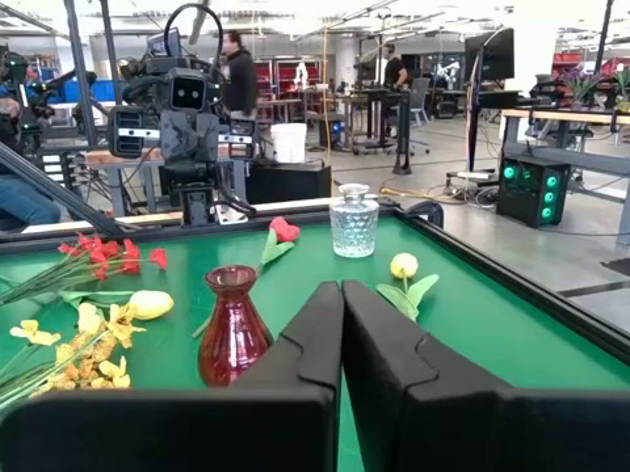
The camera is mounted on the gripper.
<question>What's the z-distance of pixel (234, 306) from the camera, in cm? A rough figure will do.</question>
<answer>34 centimeters</answer>
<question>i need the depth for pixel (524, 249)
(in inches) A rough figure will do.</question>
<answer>116 inches</answer>
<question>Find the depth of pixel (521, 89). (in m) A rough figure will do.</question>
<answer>3.97 meters</answer>
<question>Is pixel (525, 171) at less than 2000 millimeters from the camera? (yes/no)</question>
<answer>No</answer>
